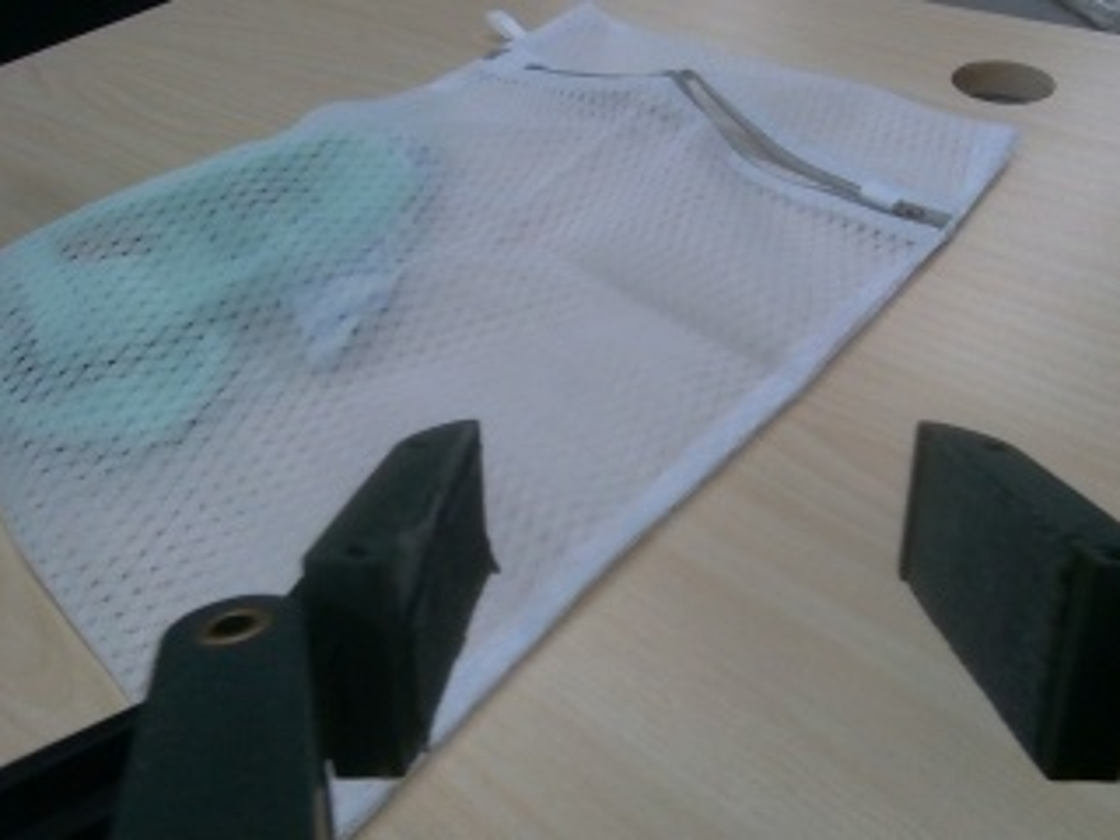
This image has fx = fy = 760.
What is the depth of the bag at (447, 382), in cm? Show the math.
Real size: about 39.0 cm
Edge pixels: (50, 591), (955, 116)
Apparent size = sqrt((955 - 50)^2 + (591 - 116)^2) = 1022 px
Distance = focal length * real size / apparent size = 760 * 39.0 / 1022 = 29.0 cm
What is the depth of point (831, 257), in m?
0.279
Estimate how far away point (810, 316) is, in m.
0.261
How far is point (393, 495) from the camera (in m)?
0.078
